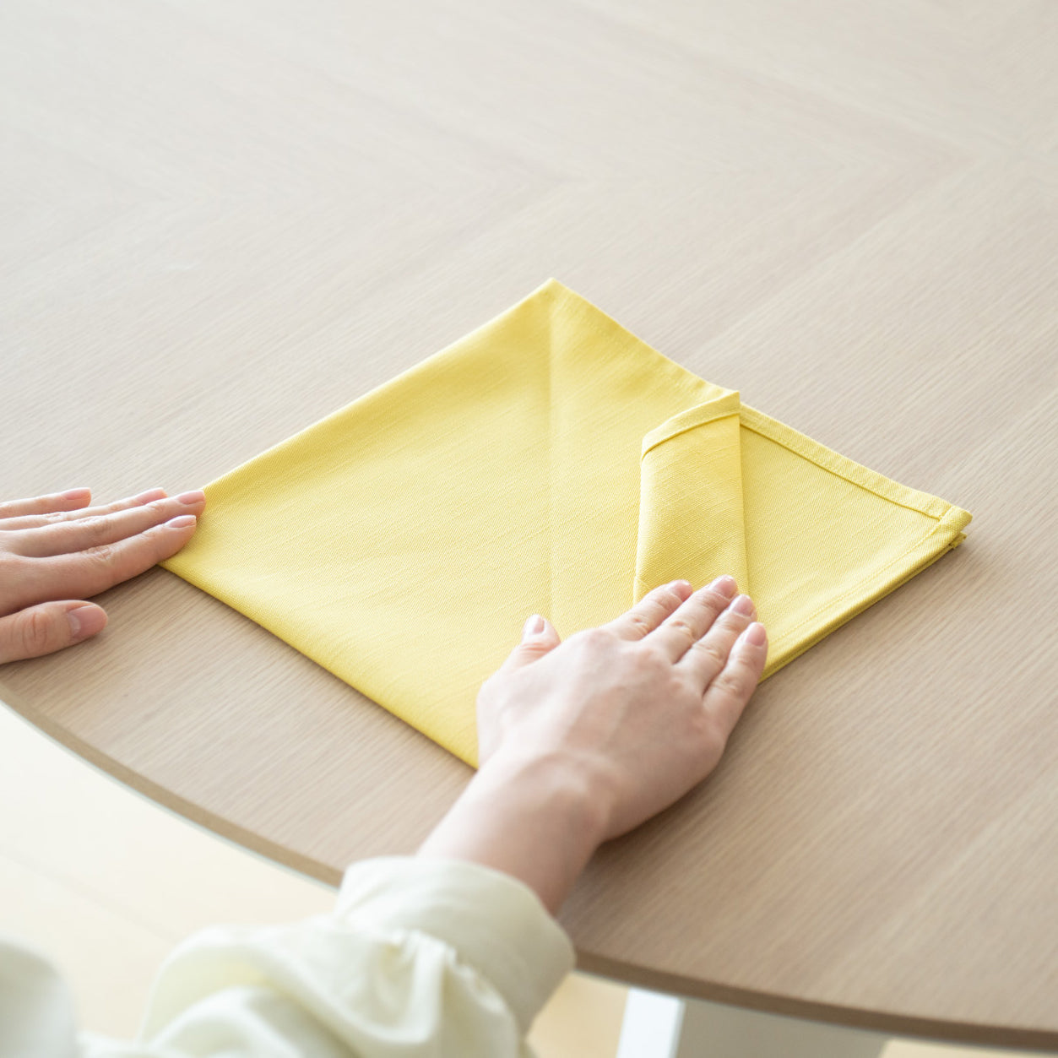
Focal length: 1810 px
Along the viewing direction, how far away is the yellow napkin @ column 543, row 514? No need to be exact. ~805 mm
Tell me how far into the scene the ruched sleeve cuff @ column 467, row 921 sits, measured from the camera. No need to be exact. ~644 mm
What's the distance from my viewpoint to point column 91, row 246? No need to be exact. ~963 mm
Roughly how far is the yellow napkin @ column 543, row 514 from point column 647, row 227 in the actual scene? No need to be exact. ~238 mm
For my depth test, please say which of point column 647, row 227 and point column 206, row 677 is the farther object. Point column 647, row 227
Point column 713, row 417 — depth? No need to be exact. ~830 mm
